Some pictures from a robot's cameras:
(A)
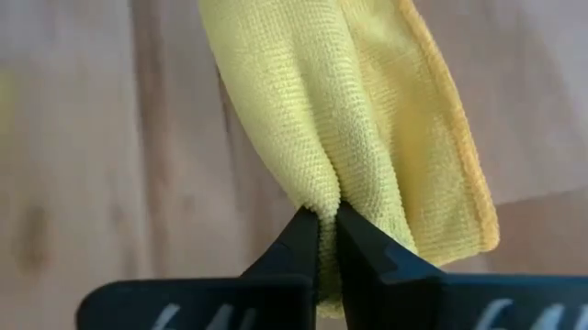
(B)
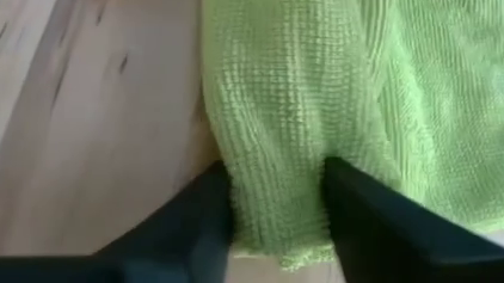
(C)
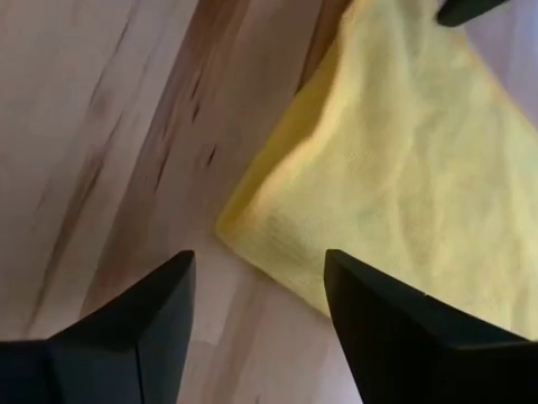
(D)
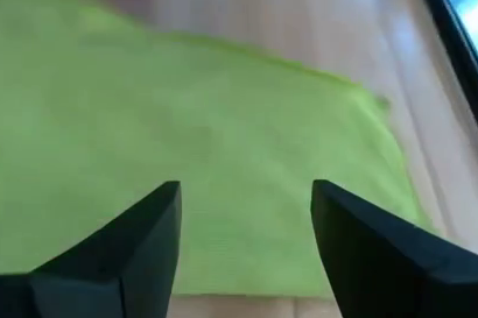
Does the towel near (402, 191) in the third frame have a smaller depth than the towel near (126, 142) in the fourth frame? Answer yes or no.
Yes
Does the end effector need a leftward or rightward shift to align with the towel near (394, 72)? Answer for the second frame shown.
right
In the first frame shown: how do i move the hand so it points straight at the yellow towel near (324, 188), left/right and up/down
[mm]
left: 2 and up: 16
